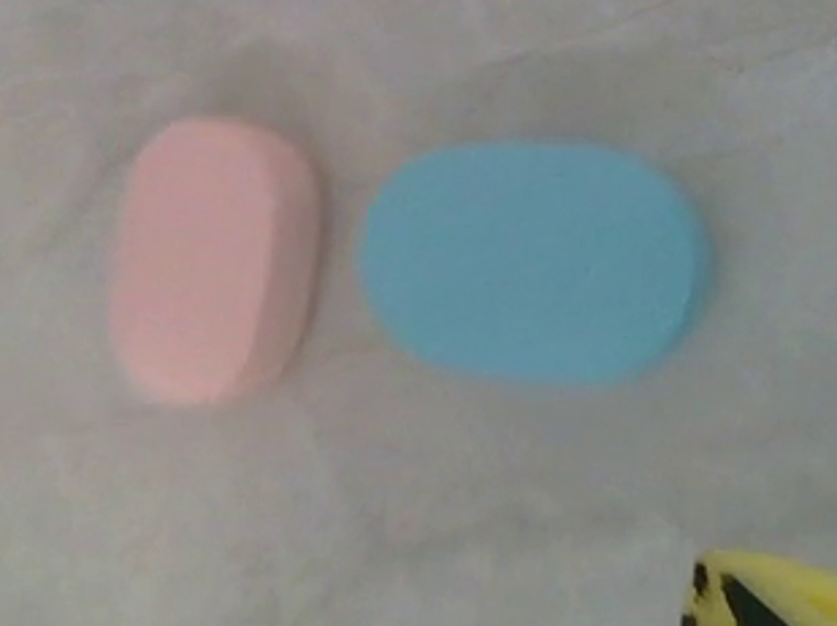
Question: To set a cup down right next to the pink case at (x=212, y=258), which side of the image should it go on, left or right?
Answer: Left

Question: Of two statements, 'the pink case at (x=212, y=258) is left of the centre' and 'the pink case at (x=212, y=258) is right of the centre', which is true, the first or the second?
Answer: The first

